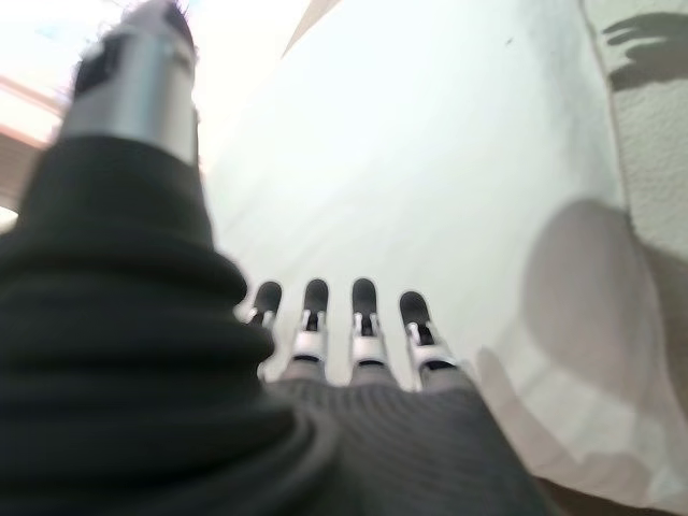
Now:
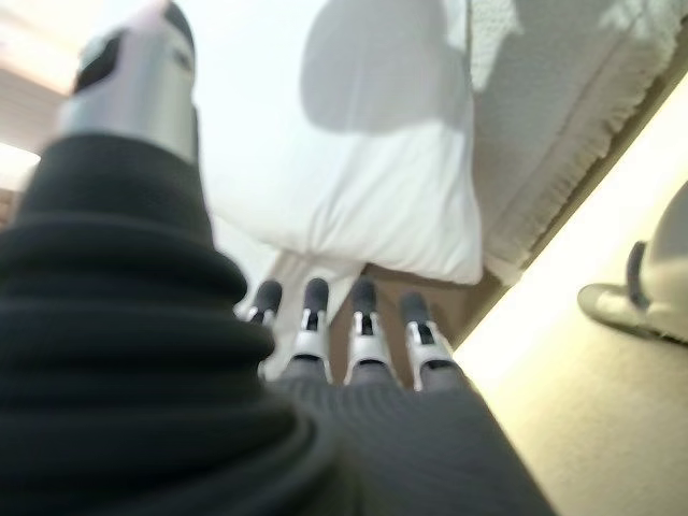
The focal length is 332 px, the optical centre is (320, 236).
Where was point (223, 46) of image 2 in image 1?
[331, 221]
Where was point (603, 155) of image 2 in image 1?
out of view
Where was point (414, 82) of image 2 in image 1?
[566, 277]
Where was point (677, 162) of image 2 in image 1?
out of view
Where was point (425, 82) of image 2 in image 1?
[581, 277]
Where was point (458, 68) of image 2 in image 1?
[619, 258]
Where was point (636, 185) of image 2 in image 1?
out of view
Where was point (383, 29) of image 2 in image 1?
[514, 220]
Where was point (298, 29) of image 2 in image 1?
[411, 214]
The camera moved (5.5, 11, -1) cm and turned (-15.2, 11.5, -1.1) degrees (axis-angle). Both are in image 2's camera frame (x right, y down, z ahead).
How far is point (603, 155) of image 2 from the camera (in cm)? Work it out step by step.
In image 1: out of view, so can't triangulate
Depth: about 42.8 cm
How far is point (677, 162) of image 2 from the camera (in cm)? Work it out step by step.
In image 1: out of view, so can't triangulate
Depth: about 51.2 cm
